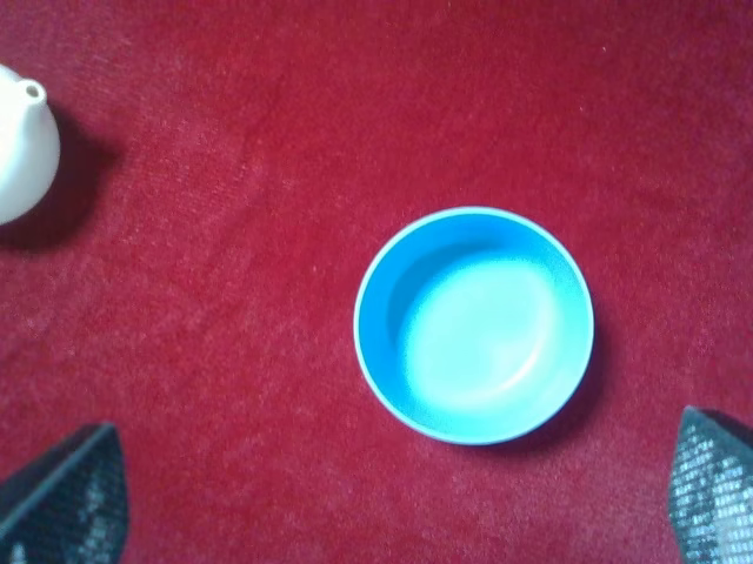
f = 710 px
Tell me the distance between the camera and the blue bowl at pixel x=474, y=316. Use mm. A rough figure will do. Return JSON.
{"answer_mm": 392}
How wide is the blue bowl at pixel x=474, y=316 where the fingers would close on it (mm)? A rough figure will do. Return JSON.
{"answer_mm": 115}
